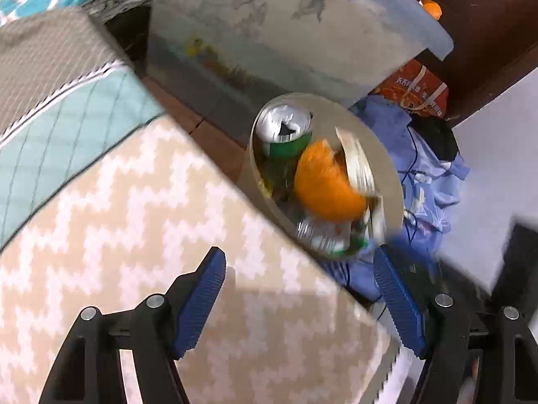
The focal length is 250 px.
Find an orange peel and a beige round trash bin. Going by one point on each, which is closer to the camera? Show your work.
Orange peel: pixel (328, 184), depth ≈ 21.1 cm
Beige round trash bin: pixel (384, 159), depth ≈ 33.8 cm
Comparison: 21.1 < 33.8
Closer to the camera: orange peel
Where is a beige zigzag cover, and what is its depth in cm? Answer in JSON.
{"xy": [143, 241], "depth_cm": 12.8}
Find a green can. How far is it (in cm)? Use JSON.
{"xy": [285, 130], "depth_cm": 23.9}
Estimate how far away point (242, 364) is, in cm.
12.4
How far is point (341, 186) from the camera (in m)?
0.213
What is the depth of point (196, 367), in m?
0.110
